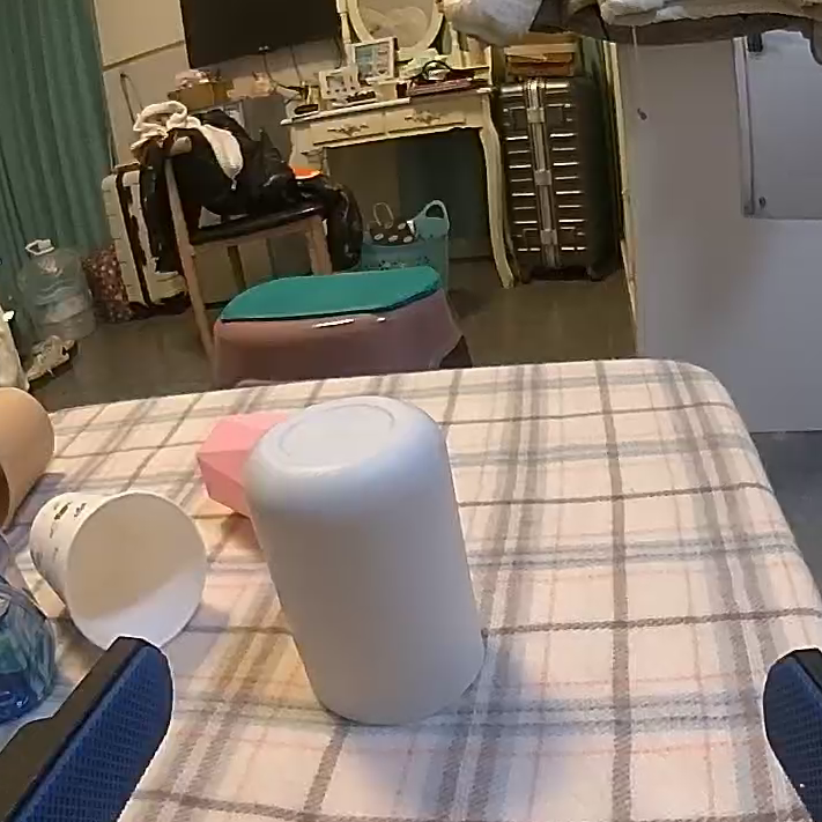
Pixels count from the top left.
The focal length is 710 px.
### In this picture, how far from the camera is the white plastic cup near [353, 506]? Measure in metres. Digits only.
0.208

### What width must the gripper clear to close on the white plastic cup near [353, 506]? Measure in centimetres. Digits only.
6.4

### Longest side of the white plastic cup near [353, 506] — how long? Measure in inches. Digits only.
4.6

